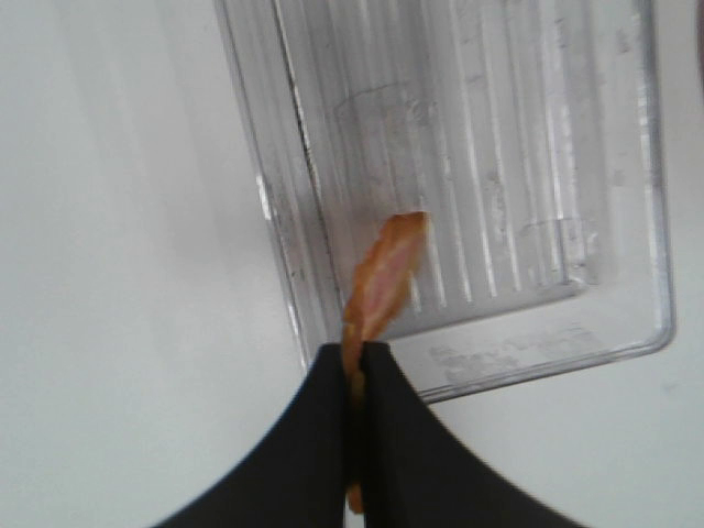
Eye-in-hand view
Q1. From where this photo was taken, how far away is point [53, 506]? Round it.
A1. approximately 24 cm

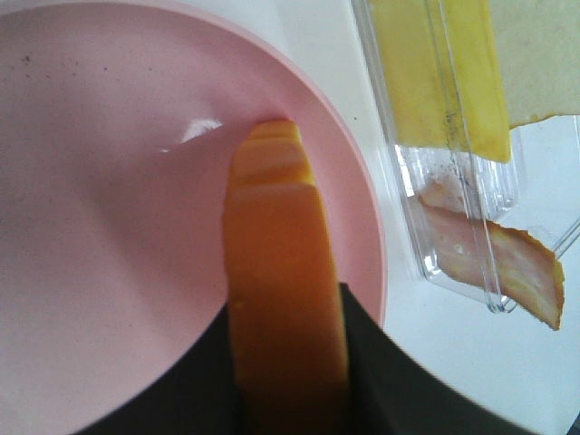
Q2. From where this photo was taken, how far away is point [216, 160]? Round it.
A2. approximately 18 cm

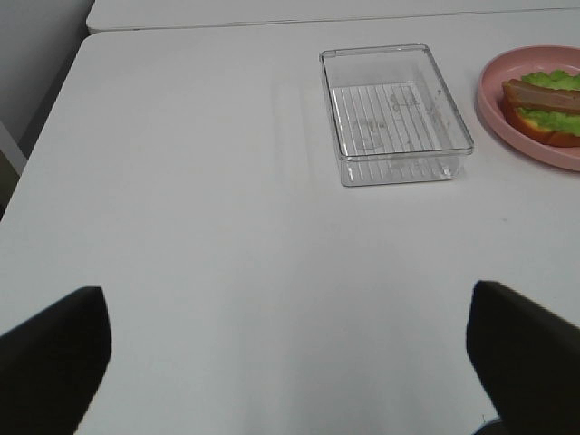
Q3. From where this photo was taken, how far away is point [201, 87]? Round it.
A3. approximately 59 cm

